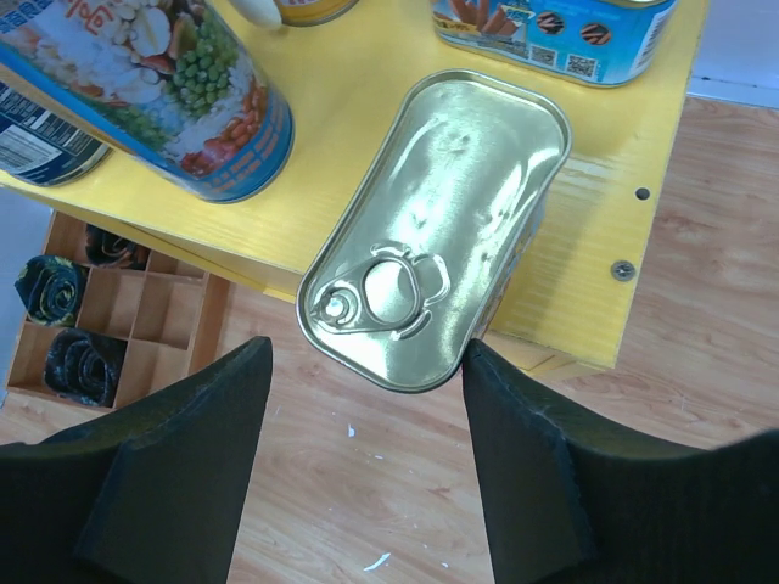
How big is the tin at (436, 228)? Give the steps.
Physical size ≈ 10.1 cm
Opposite edges: (356, 370), (516, 88)
Size in pixels = sqrt((516 - 356)^2 + (370 - 88)^2) = 324 px
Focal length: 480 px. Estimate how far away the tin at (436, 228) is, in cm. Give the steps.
Distance = focal length * physical size / size in pixels = 480 * 10.1 / 324 = 15.0 cm
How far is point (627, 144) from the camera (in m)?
0.185
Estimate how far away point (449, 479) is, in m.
0.499
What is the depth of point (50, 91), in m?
0.135
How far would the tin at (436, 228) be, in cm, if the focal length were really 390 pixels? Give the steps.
Distance = focal length * physical size / size in pixels = 390 * 10.1 / 324 = 12.2 cm
